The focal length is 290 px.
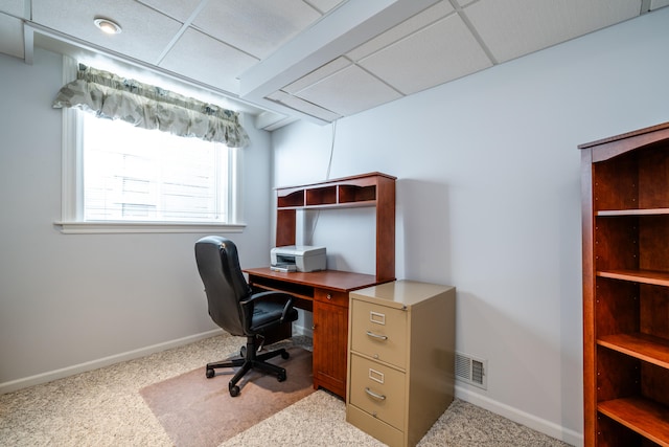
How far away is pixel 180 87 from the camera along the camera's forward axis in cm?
266

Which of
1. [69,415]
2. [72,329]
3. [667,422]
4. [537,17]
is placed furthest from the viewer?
[72,329]

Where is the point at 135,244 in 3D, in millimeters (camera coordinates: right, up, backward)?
(-1780, -187, -2619)

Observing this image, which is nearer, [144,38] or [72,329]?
[144,38]

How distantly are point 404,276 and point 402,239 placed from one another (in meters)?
0.30

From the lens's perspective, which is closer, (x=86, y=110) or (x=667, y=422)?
(x=667, y=422)

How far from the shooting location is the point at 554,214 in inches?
66.1

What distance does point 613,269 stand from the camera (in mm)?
1315

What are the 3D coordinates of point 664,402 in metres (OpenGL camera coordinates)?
(1.47, -0.79, -1.30)

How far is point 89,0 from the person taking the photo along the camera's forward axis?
153 centimetres

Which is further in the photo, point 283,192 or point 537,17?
point 283,192

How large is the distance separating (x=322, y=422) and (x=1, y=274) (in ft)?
7.91

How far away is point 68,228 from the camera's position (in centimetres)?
228

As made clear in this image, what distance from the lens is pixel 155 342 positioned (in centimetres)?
271

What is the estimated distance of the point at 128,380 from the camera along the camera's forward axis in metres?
2.21

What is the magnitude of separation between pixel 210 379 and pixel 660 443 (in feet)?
8.07

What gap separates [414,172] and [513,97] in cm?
78

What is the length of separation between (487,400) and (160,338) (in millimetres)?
2757

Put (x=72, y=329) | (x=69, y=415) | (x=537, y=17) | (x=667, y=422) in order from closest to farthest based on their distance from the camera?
(x=667, y=422) → (x=537, y=17) → (x=69, y=415) → (x=72, y=329)

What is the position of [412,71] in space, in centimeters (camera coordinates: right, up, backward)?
(53, 104, -201)

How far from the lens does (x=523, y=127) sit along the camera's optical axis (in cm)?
180

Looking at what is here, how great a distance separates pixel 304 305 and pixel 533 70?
245cm

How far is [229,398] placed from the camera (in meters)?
2.00
